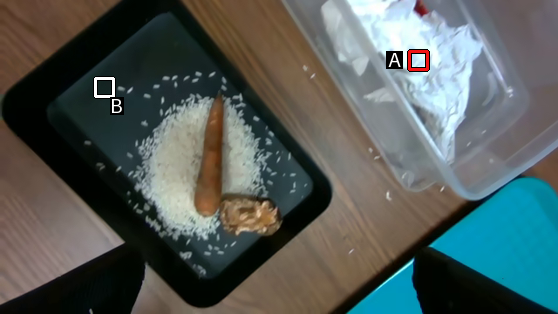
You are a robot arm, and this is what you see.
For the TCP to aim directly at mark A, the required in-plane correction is one hundred thirty-six millimetres right and thirty-seven millimetres up.
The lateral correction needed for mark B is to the left.
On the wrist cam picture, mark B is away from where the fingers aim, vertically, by eleven millimetres up.
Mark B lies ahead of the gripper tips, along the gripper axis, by two hundred seventeen millimetres.
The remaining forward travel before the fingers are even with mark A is two hundred eighteen millimetres.
